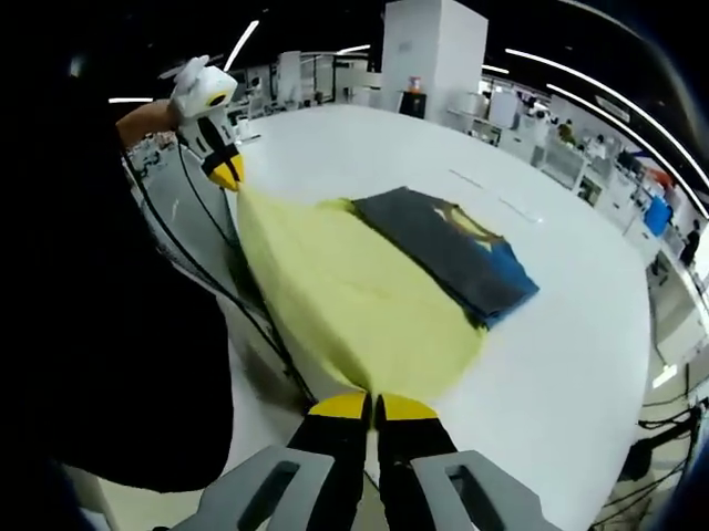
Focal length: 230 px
How far does the spot at pixel (286,103) lie from the point of view of this shot?
A. 7.96 meters B. 3.87 meters C. 1.88 meters
-> B.
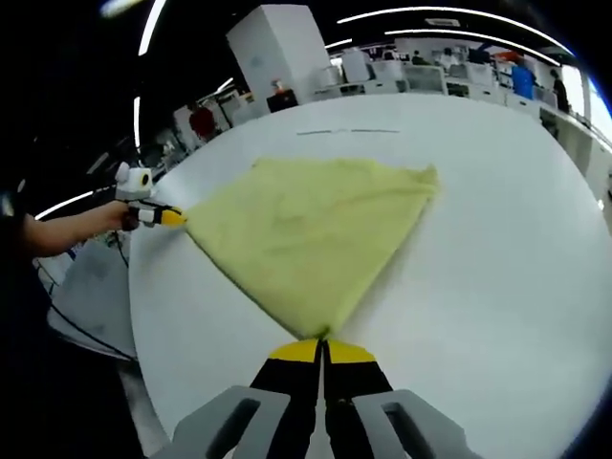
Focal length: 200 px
How far does the spot at pixel (432,128) lie from the point of view of this shot?
A. 0.07 meters B. 0.15 meters C. 0.31 meters D. 0.03 meters
-> C.
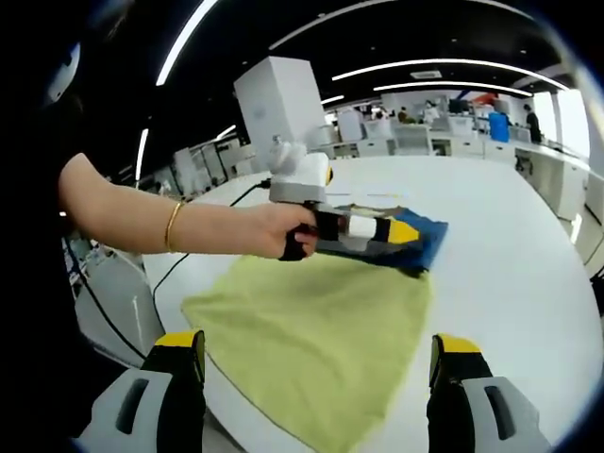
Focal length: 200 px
How far does the spot at pixel (207,300) lie from the point of view of this shot?
A. 0.31 meters B. 0.20 meters C. 0.13 meters D. 0.09 meters
-> A.
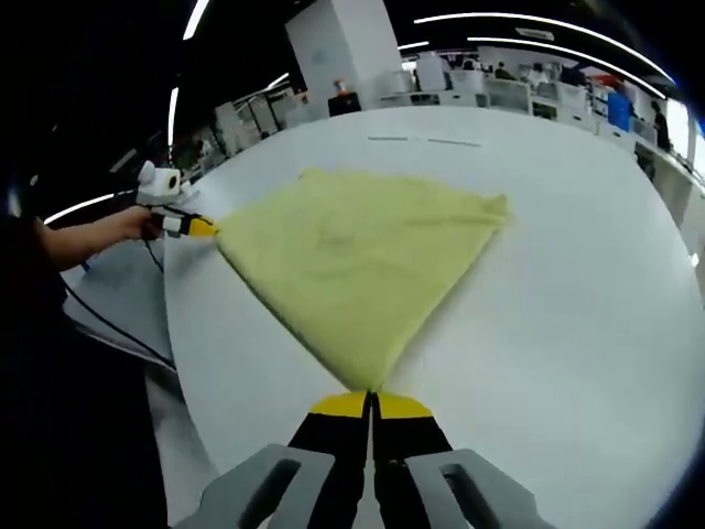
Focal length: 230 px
How far does the spot at pixel (361,411) lie from the point of view of this shot?
A. 0.04 meters B. 0.16 meters C. 0.31 meters D. 0.09 meters
-> D.
